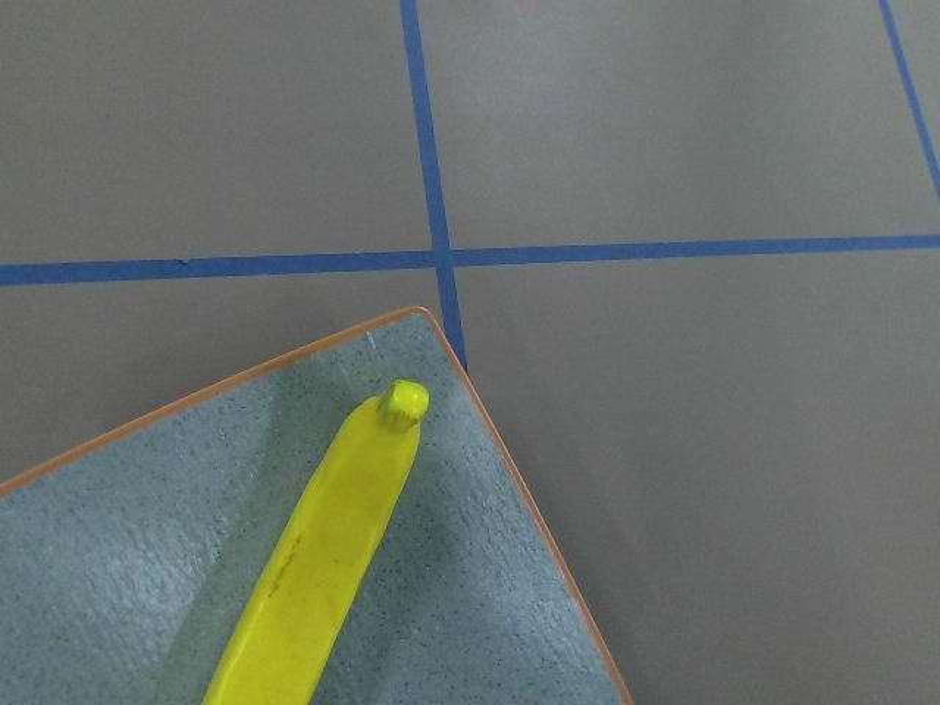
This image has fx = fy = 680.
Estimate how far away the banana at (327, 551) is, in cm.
26.9
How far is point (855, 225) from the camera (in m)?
0.482
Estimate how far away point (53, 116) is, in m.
0.336
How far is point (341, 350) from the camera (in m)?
0.294
